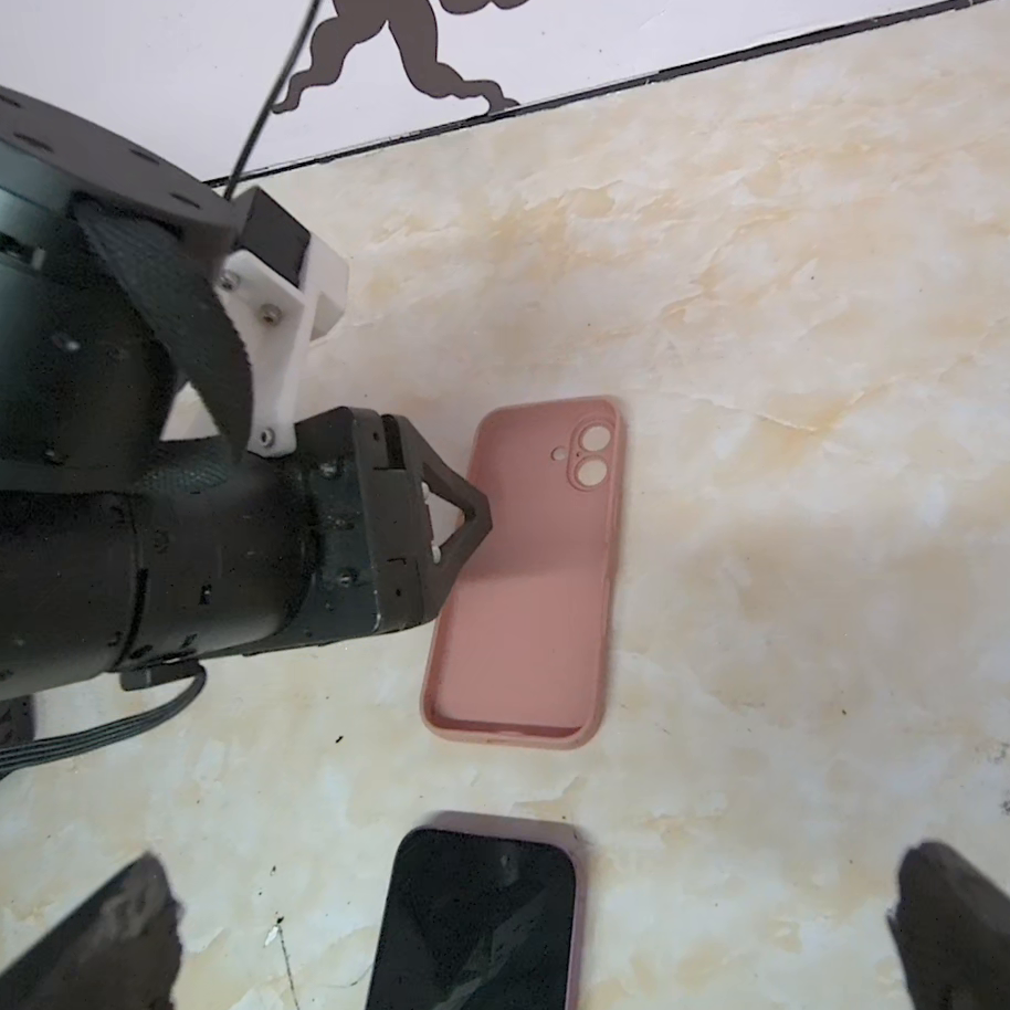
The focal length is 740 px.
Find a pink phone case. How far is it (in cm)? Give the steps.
Pixel: (528, 582)
Opposite edges: (509, 743), (540, 402)
Span in the image = √((540 - 509)² + (743 - 402)²) = 342 px
Real span ≈ 15.2 cm
Distance from the camera = focal length · real span / span in the image = 740 · 15.2 / 342 = 32.9 cm
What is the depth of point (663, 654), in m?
0.288
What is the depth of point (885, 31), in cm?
44.2
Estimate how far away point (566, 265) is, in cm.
42.2
